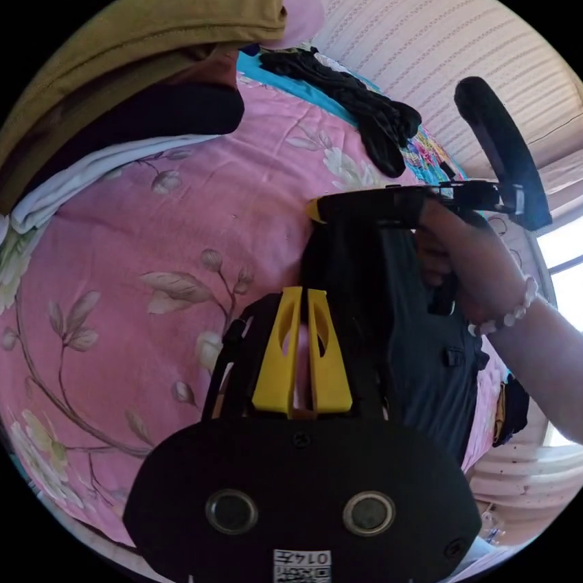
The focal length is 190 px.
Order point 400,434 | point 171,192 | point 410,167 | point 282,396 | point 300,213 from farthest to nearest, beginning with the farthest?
point 410,167
point 300,213
point 171,192
point 282,396
point 400,434

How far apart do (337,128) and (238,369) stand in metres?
0.45

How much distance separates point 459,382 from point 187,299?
473mm

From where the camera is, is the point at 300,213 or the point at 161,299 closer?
the point at 161,299

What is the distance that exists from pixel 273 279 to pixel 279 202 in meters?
0.09

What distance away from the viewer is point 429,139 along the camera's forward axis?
0.79 m

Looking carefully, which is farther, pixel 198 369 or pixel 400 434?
pixel 198 369

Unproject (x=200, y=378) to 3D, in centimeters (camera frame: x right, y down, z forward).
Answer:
(-6.9, 6.4, 12.8)

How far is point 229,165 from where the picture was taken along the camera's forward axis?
187 millimetres

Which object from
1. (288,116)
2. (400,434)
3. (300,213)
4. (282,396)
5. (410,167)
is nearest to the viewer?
(400,434)

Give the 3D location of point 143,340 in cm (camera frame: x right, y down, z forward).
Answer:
(-11.2, 3.7, 12.0)

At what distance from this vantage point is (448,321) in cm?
29.8

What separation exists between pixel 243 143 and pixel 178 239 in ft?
0.52

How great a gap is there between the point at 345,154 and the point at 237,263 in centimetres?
28.5

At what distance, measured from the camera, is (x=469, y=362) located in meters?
0.30

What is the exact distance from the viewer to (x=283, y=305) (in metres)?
0.10

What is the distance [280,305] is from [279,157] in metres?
0.21

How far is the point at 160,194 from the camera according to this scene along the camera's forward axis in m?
0.15

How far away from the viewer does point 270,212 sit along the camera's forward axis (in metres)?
0.19

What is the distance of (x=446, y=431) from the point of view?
0.750 ft

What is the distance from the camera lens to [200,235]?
0.16 meters

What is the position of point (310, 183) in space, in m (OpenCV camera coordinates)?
(0.022, -0.140, 0.228)
